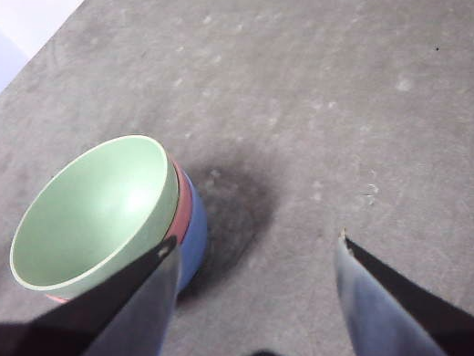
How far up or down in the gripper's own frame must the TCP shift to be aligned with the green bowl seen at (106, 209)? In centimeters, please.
down 11.9
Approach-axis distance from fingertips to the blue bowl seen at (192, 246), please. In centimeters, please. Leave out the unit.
19.0
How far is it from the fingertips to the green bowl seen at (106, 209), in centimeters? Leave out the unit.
32.3
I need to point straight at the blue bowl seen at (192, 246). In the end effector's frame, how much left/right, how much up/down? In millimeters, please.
left 56, down 119
